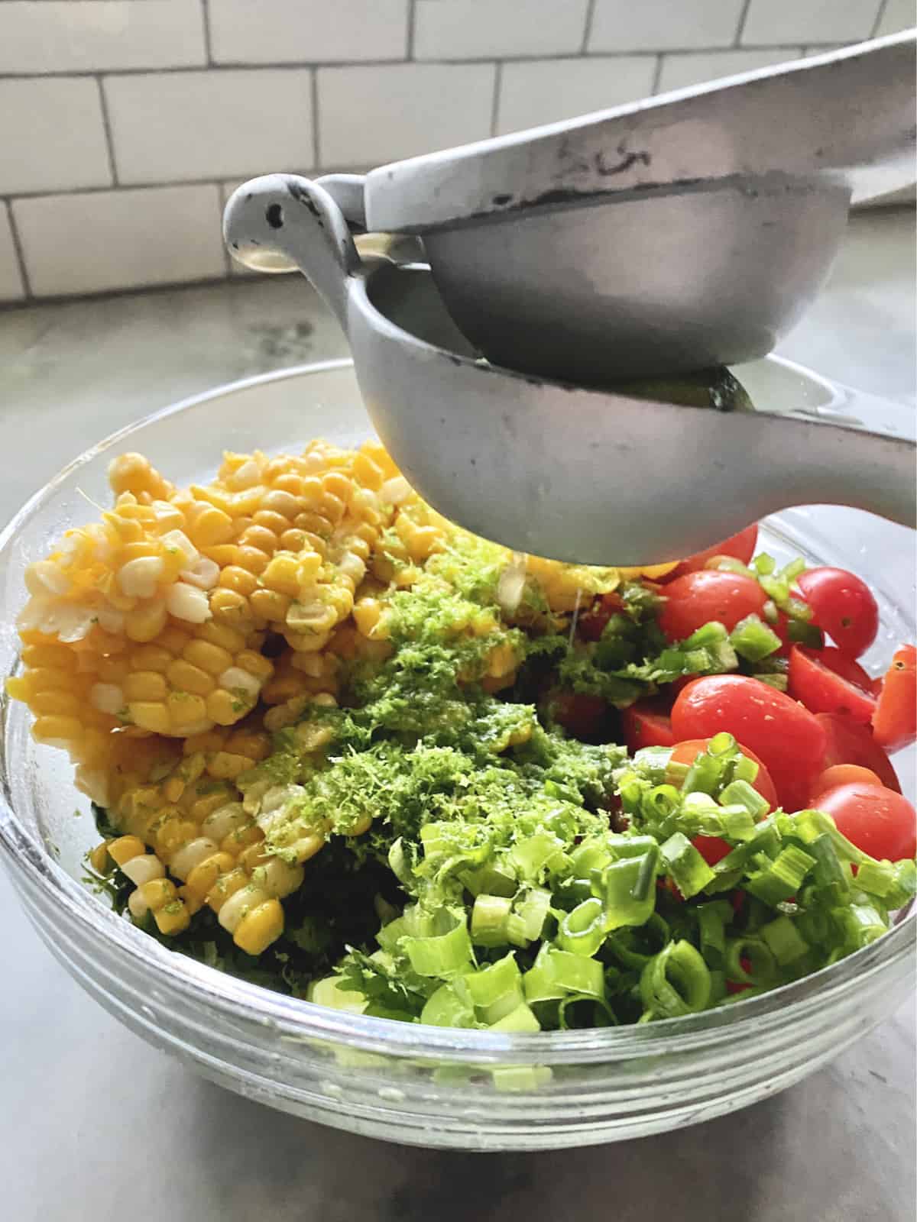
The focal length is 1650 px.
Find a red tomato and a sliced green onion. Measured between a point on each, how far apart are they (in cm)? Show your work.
Red tomato: at (757, 728), depth ≈ 30.5 cm
Sliced green onion: at (675, 981), depth ≈ 25.9 cm
Difference across the image ≈ 4.2 cm
Depth difference = 30.5 - 25.9 = 4.6 cm
Straight-line distance = √(difference across the image² + depth difference²) = √(4.2² + 4.6²) = 6.2 cm
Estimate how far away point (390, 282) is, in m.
0.258
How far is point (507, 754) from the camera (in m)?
0.312
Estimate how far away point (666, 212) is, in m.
0.221
